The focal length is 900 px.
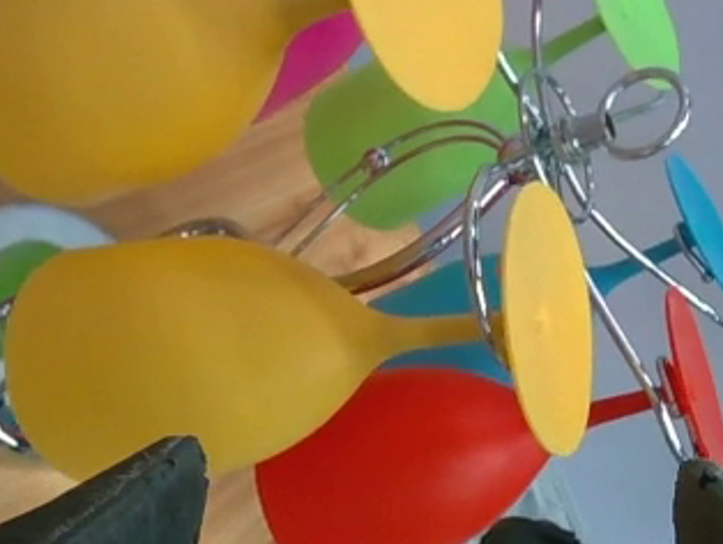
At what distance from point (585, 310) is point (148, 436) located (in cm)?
14.1

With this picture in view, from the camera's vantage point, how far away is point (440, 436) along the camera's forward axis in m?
0.33

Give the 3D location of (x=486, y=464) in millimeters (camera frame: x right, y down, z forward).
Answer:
(47, 72, 328)

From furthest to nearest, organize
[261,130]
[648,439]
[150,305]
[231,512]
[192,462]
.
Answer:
[648,439] > [261,130] > [231,512] > [150,305] > [192,462]

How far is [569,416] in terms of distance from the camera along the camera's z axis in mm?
246

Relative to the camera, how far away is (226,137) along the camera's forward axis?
0.31m

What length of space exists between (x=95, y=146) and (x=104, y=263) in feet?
0.13

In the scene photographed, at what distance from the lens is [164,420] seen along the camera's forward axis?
0.28m

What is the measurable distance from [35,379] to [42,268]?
3.6 cm

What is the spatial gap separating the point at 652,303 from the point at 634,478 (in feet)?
0.63

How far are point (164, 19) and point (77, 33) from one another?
0.094ft

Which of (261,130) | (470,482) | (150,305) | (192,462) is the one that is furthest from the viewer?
(261,130)

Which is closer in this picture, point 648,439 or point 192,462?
point 192,462

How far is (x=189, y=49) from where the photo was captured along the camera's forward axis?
28.3cm

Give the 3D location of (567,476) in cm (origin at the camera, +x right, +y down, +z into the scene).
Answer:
(21.8, 21.6, 92.5)

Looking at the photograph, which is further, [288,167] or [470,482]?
[288,167]

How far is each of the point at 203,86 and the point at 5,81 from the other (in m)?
0.07

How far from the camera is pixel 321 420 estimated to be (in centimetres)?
28.3

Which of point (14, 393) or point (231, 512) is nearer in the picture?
point (14, 393)

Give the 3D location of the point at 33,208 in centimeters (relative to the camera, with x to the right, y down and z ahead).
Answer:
(-17.7, -3.3, 50.6)

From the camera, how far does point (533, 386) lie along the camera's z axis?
0.733 feet

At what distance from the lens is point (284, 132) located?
0.73 meters

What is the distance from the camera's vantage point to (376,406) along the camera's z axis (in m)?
0.34
